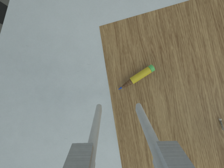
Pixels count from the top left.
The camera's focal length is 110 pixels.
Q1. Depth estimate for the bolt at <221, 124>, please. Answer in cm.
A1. 22.9

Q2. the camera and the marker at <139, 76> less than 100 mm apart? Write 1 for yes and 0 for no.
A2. 0

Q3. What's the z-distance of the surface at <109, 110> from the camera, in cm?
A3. 28.3

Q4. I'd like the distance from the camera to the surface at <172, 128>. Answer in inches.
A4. 9.9

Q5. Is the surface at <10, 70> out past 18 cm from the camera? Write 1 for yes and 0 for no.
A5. 1

